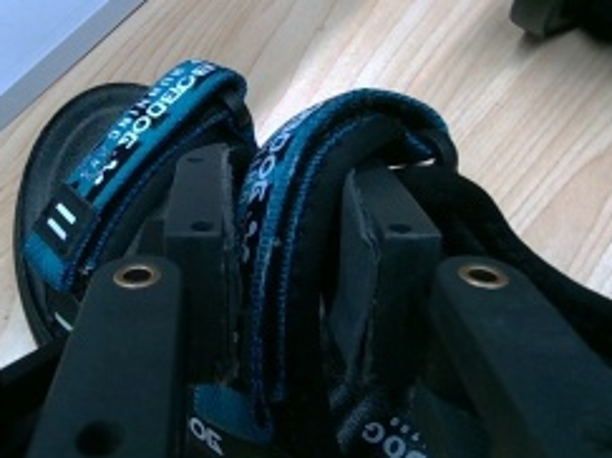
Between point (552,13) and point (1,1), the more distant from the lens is point (1,1).
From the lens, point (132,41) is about 0.219 meters away.
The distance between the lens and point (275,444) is 0.088 meters.
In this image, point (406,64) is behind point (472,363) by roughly 0.142 meters.
